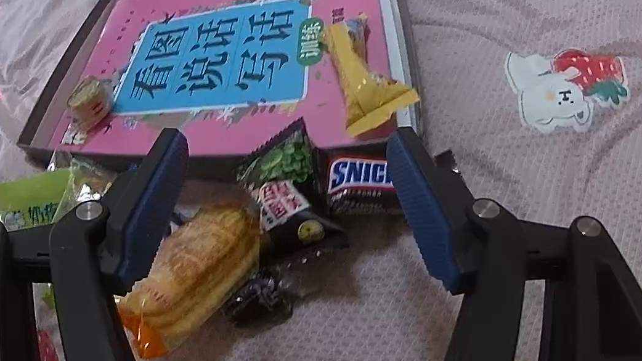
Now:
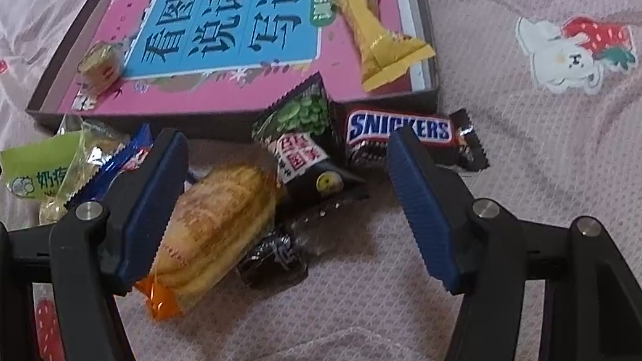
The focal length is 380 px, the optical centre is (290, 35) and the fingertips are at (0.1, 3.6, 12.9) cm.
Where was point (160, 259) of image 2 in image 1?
[146, 302]
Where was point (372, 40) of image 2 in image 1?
[356, 84]
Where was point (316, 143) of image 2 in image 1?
[299, 191]
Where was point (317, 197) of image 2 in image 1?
[299, 244]
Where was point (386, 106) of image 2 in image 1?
[369, 153]
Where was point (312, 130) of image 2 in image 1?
[295, 178]
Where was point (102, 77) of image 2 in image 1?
[92, 113]
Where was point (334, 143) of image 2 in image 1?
[316, 192]
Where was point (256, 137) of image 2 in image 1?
[240, 182]
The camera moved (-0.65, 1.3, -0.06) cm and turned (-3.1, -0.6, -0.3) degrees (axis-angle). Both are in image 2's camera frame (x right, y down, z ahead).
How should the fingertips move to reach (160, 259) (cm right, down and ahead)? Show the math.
In image 1: (146, 302)
Lens distortion: too large to triangulate
Depth by eye ≈ 12.4 cm
Right of the camera ≈ -5.1 cm
Down from the camera ≈ 8.8 cm
Offset = (right, down, depth) − fingertips = (-5.1, 8.8, 12.4) − (0.1, 3.6, 12.9) = (-5.2, 5.2, -0.5) cm
Between the fingers? no
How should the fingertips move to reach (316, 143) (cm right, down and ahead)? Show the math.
In image 1: (299, 191)
Lens distortion: too large to triangulate
Depth by eye ≈ 16.3 cm
Right of the camera ≈ 1.2 cm
Down from the camera ≈ 4.8 cm
Offset = (right, down, depth) − fingertips = (1.2, 4.8, 16.3) − (0.1, 3.6, 12.9) = (1.1, 1.2, 3.4) cm
Between the fingers? no
